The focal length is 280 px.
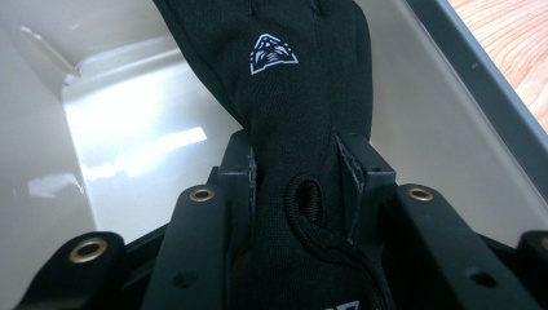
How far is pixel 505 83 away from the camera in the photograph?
0.219m

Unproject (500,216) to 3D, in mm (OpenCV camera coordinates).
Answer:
(154, 42, 189)

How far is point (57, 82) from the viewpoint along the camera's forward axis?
0.604 ft

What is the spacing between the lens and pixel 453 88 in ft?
0.722

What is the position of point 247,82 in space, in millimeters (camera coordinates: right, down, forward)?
(-9, -26, 100)

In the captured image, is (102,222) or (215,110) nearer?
(102,222)

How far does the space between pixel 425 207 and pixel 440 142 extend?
0.518ft

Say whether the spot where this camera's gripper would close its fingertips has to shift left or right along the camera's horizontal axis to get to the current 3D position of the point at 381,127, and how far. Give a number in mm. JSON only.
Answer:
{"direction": "right", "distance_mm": 67}

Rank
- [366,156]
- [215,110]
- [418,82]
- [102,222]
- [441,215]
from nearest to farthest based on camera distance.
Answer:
1. [441,215]
2. [366,156]
3. [102,222]
4. [215,110]
5. [418,82]

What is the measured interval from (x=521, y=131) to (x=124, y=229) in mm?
283

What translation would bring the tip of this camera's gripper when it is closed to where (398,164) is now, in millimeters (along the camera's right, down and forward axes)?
(75, 4, 80)

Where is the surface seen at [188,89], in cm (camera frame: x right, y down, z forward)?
(-6.0, -4.5, 19.4)

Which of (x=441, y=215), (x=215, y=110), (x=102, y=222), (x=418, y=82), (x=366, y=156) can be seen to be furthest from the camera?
(x=418, y=82)

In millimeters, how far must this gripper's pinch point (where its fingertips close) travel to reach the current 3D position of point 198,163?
88

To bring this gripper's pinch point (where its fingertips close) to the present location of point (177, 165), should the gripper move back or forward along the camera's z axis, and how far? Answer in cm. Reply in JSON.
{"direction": "forward", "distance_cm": 6.5}

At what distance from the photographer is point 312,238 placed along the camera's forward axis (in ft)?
0.271

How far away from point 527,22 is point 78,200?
1.264ft

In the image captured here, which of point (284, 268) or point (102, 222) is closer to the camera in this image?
point (284, 268)

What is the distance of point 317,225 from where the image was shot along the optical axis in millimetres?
85

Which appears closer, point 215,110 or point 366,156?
point 366,156

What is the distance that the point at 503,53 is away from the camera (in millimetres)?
237

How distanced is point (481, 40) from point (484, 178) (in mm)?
126

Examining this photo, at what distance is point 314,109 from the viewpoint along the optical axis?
0.095 meters

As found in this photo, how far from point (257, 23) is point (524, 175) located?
22.0 centimetres

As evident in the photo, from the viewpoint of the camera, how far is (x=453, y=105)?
21.5 cm

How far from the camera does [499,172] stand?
0.657 feet

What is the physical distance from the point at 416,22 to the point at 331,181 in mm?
218
